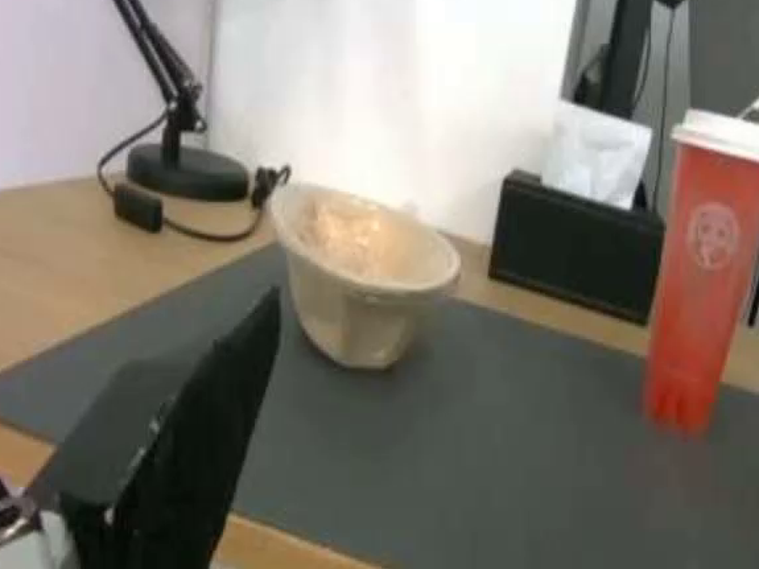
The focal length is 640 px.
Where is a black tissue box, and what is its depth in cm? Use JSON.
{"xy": [570, 247], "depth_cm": 76.7}
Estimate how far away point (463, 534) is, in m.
0.342
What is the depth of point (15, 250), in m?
0.525
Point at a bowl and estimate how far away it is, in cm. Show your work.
Pixel: (355, 300)
Edge pixels: (270, 211), (420, 321)
Span in the image = sqrt((420 - 270)^2 + (321 - 211)^2) = 186 px
Actual span: about 12.8 cm
Depth = focal length * actual span / span in the image = 640 * 12.8 / 186 = 44.0 cm
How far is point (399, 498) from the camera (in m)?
0.356
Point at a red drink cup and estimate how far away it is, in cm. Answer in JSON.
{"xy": [734, 161], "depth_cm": 46.4}
